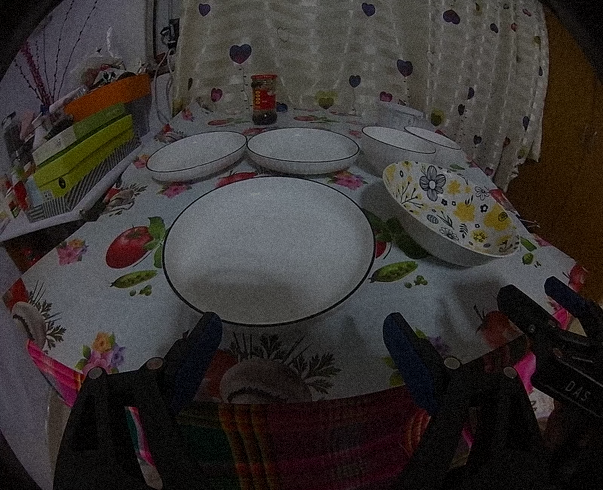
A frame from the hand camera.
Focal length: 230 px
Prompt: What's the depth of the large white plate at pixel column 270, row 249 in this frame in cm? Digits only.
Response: 20.5

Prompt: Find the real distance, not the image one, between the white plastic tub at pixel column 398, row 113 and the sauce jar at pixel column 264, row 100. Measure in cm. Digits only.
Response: 31.3

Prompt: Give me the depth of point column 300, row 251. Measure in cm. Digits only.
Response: 20.3

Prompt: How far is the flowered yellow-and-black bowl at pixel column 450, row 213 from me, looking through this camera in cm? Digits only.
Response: 25.4

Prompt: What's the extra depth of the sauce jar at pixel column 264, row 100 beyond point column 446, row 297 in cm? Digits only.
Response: 29.2

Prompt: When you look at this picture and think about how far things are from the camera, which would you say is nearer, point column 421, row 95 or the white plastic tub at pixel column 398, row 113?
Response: white plastic tub at pixel column 398, row 113

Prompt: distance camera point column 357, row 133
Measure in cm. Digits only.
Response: 49.1

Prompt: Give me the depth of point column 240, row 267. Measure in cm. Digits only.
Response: 18.9

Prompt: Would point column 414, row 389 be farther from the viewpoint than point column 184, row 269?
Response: No

